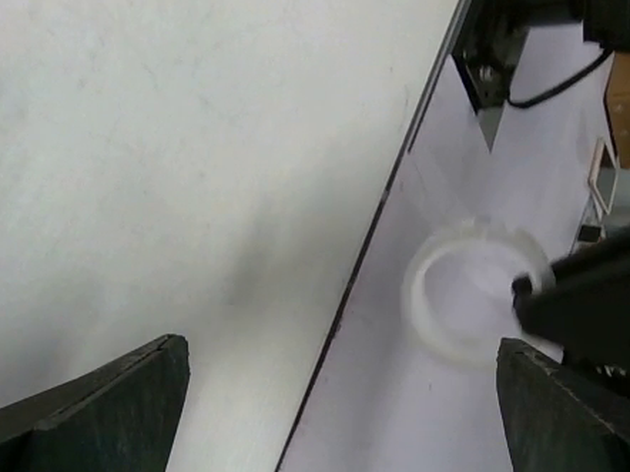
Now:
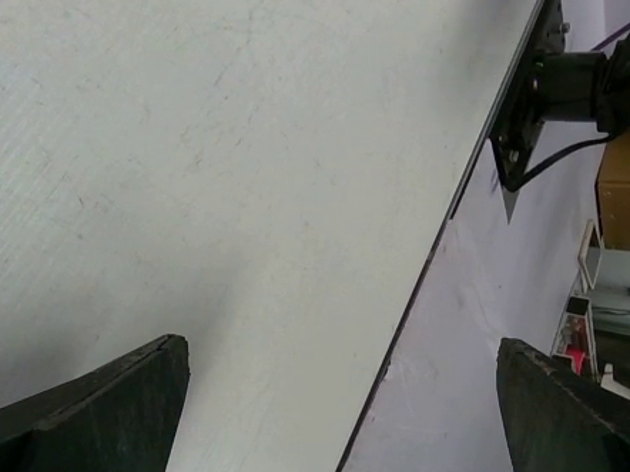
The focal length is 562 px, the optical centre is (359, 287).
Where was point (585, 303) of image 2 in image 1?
[597, 230]
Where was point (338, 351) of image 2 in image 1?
[269, 311]
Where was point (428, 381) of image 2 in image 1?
[398, 332]
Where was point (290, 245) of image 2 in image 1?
[179, 200]
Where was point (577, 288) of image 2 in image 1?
[590, 215]
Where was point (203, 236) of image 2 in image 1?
[45, 199]
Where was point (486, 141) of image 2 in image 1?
[448, 59]
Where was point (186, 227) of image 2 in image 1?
[17, 191]
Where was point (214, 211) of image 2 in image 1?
[57, 169]
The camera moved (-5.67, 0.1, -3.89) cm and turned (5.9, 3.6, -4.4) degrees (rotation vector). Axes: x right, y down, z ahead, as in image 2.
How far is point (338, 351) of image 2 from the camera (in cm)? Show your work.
Same point in image 1: (269, 311)
Lens distortion: small
Corrected for the turn = (269, 311) rotated by (-5.9, -3.6, 4.4) degrees = (227, 362)
Parallax in x = 227 − 338 = -111 px
Pixels from centre = 227 − 359 = -132 px
Depth = (focal length × move right − pixels from centre × move ahead) / parallax = (562 × (-5.67) − (-132) × (-3.89)) / (-111) = (-3186.54 − 513.48) / (-111) = -3700.02 / (-111) = 33.3 cm
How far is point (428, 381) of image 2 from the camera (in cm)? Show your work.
Same point in image 1: (398, 332)
Lens distortion: small
Corrected for the turn = (398, 332) rotated by (-5.9, -3.6, 4.4) degrees = (357, 392)
Parallax in x = 357 − 428 = -71 px
Pixels from centre = 357 − 359 = -2 px
Depth = (focal length × move right − pixels from centre × move ahead) / parallax = (562 × (-5.67) − (-2) × (-3.89)) / (-71) = (-3186.54 − 7.78) / (-71) = -3194.32 / (-71) = 45.0 cm
